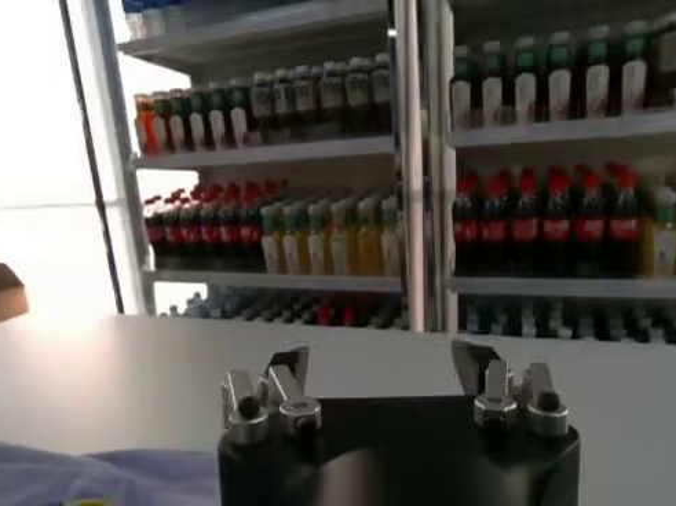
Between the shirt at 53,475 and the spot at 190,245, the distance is one hundred five centimetres.
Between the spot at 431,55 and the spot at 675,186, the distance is sixty-three centimetres.
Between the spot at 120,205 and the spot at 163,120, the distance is one hundred six centimetres.
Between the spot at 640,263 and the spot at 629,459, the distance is seventy-seven centimetres.
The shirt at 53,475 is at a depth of forty centimetres.
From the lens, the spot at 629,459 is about thirty-five centimetres away.
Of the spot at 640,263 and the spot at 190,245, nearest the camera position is the spot at 640,263.
